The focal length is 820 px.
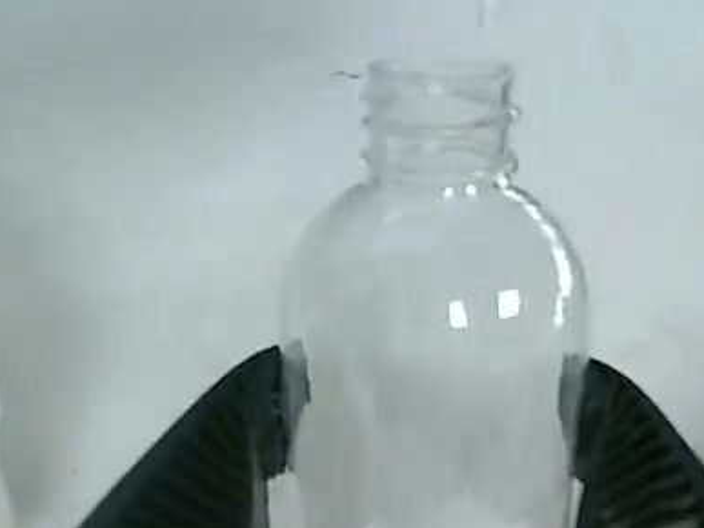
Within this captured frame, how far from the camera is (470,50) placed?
1.355 feet

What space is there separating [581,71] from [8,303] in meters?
0.298

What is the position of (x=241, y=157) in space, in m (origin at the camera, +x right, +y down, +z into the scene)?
(-0.043, -0.042, 0.329)

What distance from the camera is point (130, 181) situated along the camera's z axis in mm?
308

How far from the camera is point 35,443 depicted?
0.762 ft

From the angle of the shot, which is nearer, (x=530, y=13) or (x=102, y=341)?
(x=102, y=341)

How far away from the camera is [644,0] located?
49.1 centimetres

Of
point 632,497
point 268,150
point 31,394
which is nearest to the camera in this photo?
point 632,497

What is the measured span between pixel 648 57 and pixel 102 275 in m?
0.321

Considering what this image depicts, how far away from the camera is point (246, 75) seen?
1.199 feet

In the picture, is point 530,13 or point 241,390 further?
point 530,13

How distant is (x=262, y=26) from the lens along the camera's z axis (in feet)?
1.296

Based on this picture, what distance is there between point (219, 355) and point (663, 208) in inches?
8.20

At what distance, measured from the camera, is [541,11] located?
0.456 m

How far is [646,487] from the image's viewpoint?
0.097 metres

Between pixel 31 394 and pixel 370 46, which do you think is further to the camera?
pixel 370 46

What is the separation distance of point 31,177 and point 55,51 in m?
0.079

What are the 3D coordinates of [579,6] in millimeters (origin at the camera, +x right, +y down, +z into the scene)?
(133, -151, 470)

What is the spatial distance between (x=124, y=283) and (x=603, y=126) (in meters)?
0.239

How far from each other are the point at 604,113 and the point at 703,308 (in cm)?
12.9

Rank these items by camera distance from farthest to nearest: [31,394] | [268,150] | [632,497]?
[268,150]
[31,394]
[632,497]

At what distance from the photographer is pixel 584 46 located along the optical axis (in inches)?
17.32

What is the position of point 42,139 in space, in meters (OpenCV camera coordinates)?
(-0.112, -0.046, 0.316)
